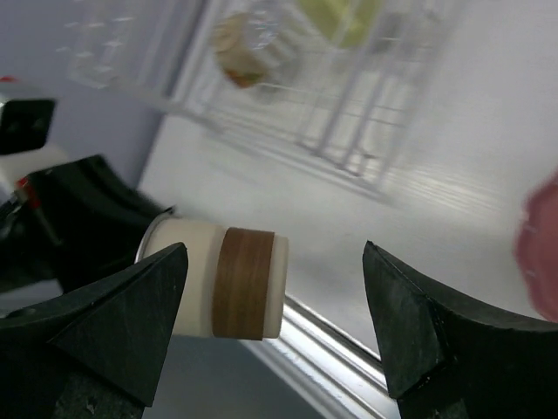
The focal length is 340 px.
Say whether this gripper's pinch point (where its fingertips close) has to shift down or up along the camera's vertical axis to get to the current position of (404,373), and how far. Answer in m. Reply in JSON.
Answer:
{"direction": "down", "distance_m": 0.028}

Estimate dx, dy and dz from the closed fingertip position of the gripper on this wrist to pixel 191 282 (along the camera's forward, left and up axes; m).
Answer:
(0.044, 0.048, -0.024)

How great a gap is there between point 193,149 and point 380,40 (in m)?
0.392

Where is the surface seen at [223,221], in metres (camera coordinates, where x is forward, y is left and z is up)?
(0.584, 0.106, -0.023)

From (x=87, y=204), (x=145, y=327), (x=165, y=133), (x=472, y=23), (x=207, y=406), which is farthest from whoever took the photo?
(x=165, y=133)

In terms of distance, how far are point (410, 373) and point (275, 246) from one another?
0.416 feet

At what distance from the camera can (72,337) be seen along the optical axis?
7.1 centimetres

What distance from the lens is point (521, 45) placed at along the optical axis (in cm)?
35.1

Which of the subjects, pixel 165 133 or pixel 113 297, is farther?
pixel 165 133

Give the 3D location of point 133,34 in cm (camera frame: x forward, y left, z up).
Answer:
(73.8, 33.1, 37.6)

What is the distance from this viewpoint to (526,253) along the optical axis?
0.312m

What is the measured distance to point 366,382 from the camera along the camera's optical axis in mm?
391

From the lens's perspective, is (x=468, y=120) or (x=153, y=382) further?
(x=468, y=120)

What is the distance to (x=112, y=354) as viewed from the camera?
8.6 centimetres

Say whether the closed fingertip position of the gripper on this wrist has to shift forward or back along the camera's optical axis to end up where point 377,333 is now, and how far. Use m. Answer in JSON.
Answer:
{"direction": "back", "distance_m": 0.025}

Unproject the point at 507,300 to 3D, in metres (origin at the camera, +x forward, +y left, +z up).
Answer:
(0.323, -0.211, -0.088)

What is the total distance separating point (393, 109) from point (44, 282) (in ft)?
1.314

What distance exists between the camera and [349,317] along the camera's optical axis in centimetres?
41.8

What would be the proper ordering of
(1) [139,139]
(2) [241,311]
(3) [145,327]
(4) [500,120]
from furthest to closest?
(1) [139,139] → (4) [500,120] → (2) [241,311] → (3) [145,327]

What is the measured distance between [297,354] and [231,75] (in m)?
0.416

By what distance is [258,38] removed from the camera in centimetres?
49.5

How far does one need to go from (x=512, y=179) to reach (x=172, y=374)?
59.1 cm

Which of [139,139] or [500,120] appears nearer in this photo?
[500,120]

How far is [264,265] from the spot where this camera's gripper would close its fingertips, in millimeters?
54

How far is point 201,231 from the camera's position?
0.210 metres

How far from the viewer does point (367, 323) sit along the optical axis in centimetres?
40.2

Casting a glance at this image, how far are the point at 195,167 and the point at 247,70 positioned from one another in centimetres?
22.2
